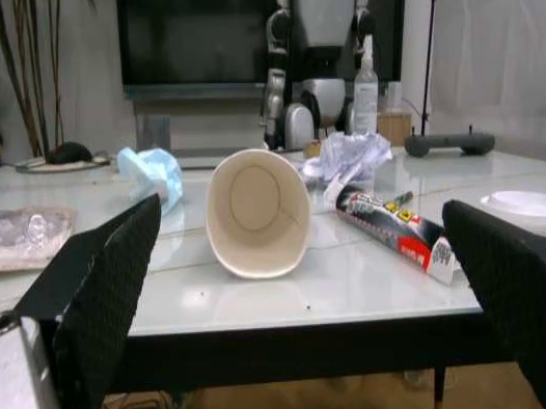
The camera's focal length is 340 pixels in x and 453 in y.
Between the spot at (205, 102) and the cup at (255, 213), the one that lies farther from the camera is the spot at (205, 102).
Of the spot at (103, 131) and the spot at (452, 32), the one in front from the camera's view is the spot at (452, 32).
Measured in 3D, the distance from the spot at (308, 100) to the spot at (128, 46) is 1.7 metres.
